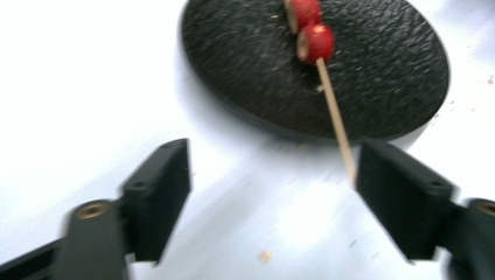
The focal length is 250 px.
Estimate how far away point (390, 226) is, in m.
0.082
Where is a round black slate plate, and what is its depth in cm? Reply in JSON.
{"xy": [387, 67], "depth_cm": 19.9}
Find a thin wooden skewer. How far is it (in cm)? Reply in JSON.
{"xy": [339, 128], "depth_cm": 15.5}
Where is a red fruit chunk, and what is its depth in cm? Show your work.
Position in the image: (315, 37)
Edges: (315, 25), (315, 63)
Span in pixels = 63 − 25 = 38 px
Physical span ≈ 2.7 cm
Depth = focal length × physical span ÷ span in pixels = 250 × 2.7 ÷ 38 = 17.8 cm
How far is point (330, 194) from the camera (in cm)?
15.5
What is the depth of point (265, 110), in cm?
15.7
